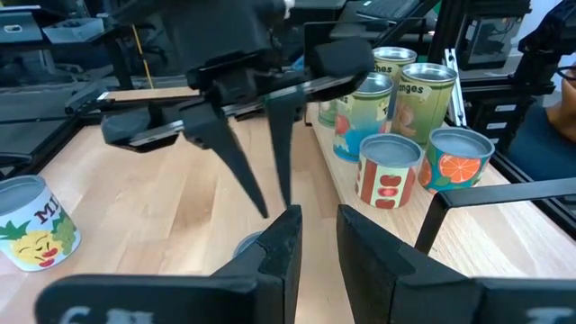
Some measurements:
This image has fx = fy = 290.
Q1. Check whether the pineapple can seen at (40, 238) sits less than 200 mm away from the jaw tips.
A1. No.

